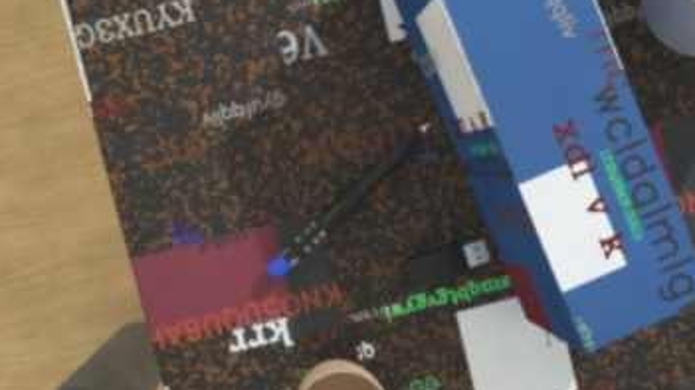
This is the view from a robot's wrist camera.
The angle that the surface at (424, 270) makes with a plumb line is 88 deg.
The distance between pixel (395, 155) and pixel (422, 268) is 6.2 centimeters.
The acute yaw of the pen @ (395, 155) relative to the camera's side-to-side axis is 44 deg.
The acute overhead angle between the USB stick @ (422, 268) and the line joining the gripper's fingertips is 18 deg.
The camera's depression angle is 84 deg.
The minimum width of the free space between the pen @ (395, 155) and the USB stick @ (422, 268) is 4.0 centimeters.
